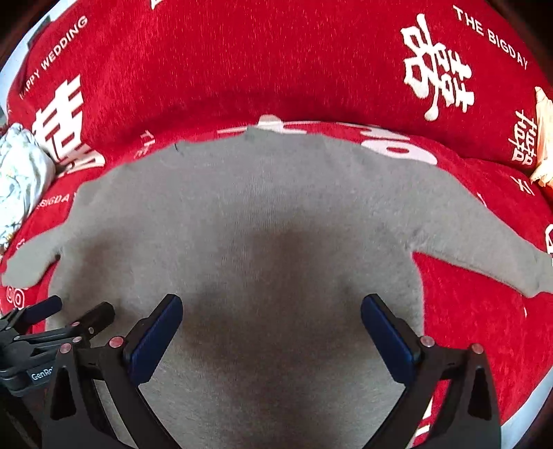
Tell me the distance from the viewpoint to point (425,87). Give it in cm.
=> 21.0 cm.
What's the z-distance of point (194,75) from the camera? Give it in cm.
=> 24.4 cm.
Now find how far point (427,228) is from point (226,384). Give it in cm.
=> 21.0 cm.
Between point (191,92) and point (427,228), which is further from where the shot was taken?
=> Point (191,92).
closer one? point (331,324) / point (295,236)
=> Point (331,324).
